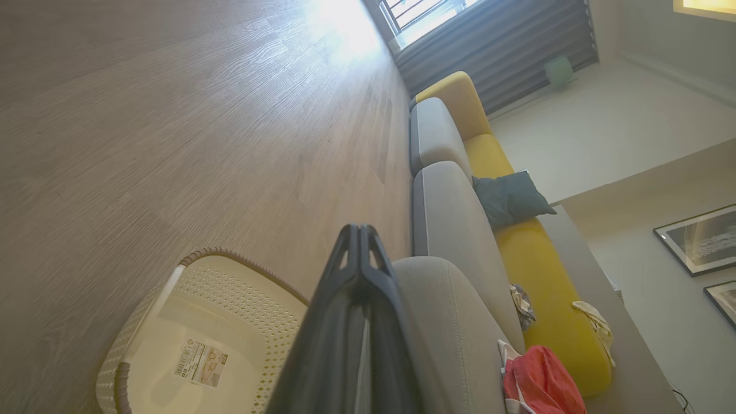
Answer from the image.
The spot at pixel 124,139 is at a depth of 0.5 metres.
Checking the spot at pixel 551,188 against the spot at pixel 567,121, the farther from the camera turns out to be the spot at pixel 567,121.
The spot at pixel 560,153 appears at a camera distance of 2.5 metres.
